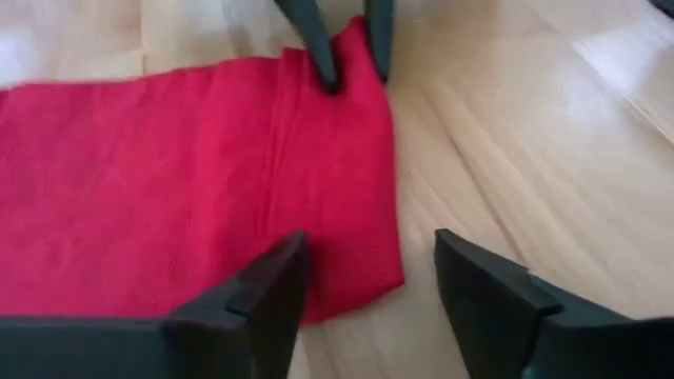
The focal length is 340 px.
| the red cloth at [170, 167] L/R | Left |
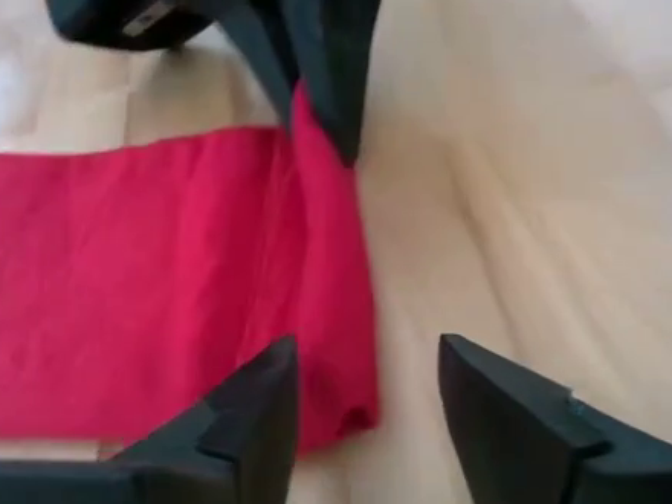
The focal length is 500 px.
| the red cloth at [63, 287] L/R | Left |
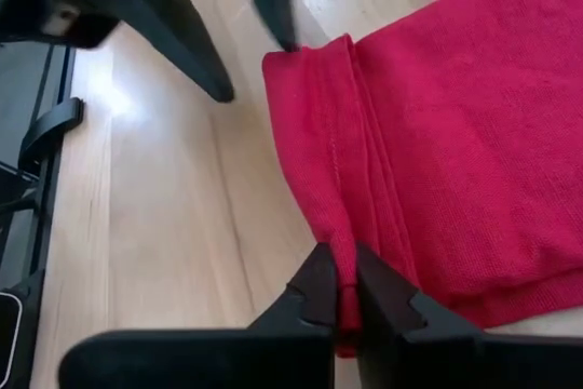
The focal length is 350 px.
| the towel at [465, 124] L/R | Right |
